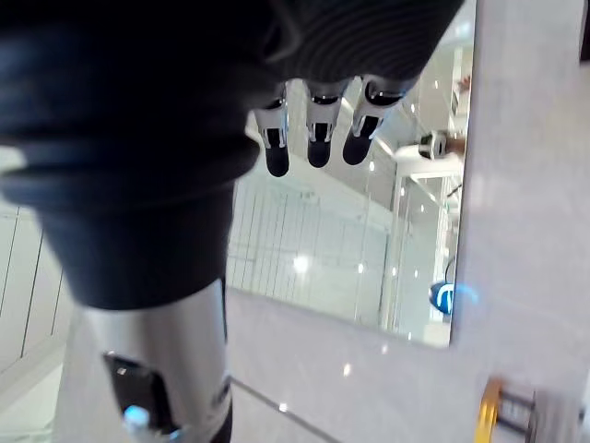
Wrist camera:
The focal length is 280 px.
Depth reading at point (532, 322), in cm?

I'd say 34.6 cm.

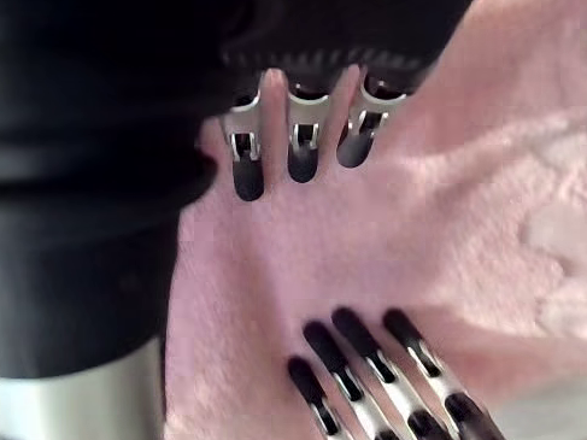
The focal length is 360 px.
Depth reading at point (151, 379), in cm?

I'd say 8.5 cm.

